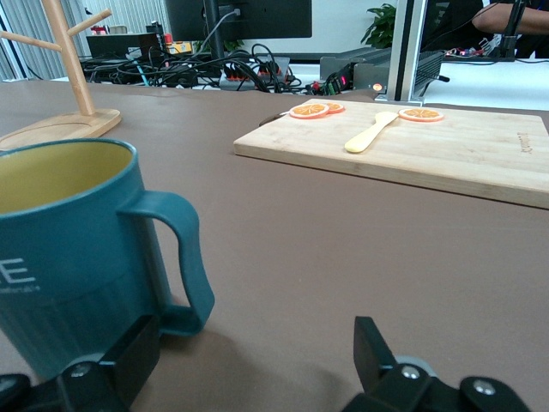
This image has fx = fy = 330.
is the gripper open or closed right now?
it's open
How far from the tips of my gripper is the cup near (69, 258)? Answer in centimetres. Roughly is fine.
9 cm
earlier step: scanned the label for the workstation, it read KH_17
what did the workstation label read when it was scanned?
KH_17
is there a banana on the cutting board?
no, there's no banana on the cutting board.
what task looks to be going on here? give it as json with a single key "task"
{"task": "picking up the mug, maybe to hang it on the wooden stand"}
